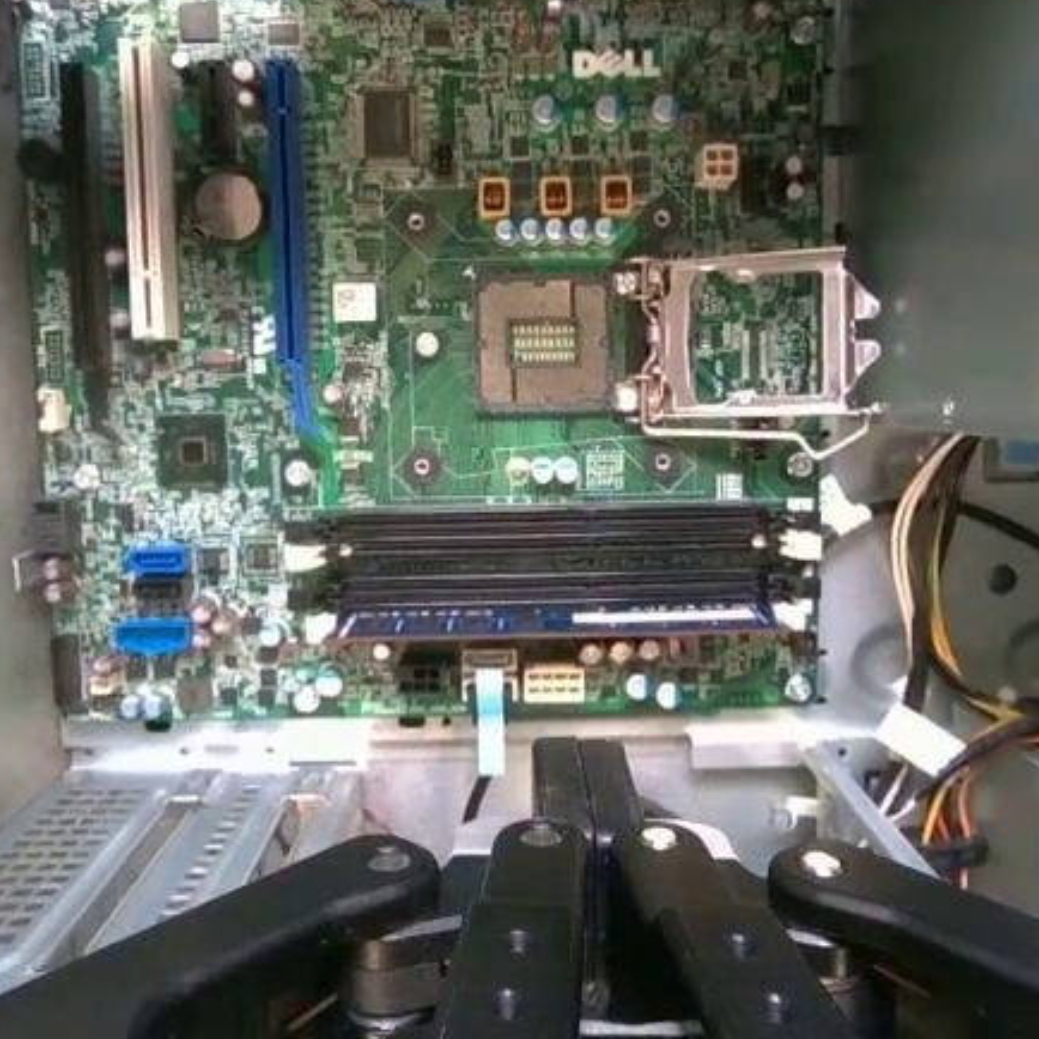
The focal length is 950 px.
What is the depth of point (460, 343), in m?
0.294
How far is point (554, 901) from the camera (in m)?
0.097
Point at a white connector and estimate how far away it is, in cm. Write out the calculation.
Position in the image: (144, 63)
Endpoints: (143, 40), (156, 337)
Apparent span = sqrt((156 - 143)**2 + (337 - 40)**2) = 297 px
Real span ~ 8.5 cm
Depth = focal length * real span / apparent span = 950 * 8.5 / 297 = 27.2 cm
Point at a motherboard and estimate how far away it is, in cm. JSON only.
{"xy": [357, 475], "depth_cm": 29.6}
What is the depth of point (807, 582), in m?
0.284
